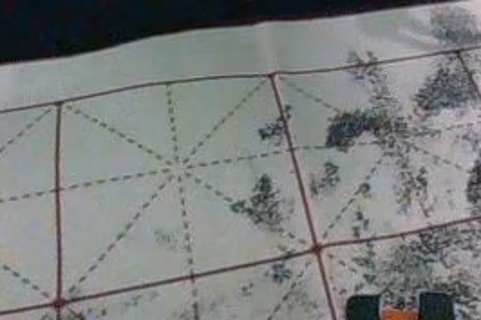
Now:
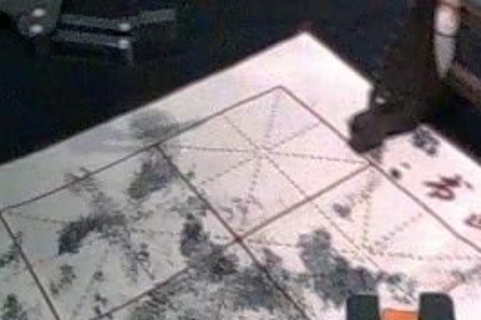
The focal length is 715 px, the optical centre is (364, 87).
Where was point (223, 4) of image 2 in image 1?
out of view
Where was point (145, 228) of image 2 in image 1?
[428, 150]
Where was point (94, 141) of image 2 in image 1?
[388, 25]
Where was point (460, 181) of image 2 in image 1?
out of view
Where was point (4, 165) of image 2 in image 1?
[287, 22]
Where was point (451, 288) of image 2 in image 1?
out of view
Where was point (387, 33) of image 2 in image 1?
out of view
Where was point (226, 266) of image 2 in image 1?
out of view
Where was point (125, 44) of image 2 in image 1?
out of view
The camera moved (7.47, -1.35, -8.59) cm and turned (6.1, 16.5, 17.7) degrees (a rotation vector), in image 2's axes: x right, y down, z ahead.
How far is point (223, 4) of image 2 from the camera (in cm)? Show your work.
Match in image 1: out of view, so can't triangulate
Estimated depth ~ 59.1 cm
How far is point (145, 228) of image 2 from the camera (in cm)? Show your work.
Match in image 1: (428, 150)
Lens distortion: small
With the camera's turn undone = (428, 150) rotated by (-6.1, -16.5, -17.7) degrees = (251, 237)
Shift in x = 251 - 145 = 106 px
Pixels from centre = 251 - 364 = -113 px
Depth = (focal length * move right - pixels from centre * move ahead) / shift = (715 * 7.47 - (-113) * (-8.59)) / 106 = (5341.05 - 970.67) / 106 = 4370.38 / 106 = 41.2 cm
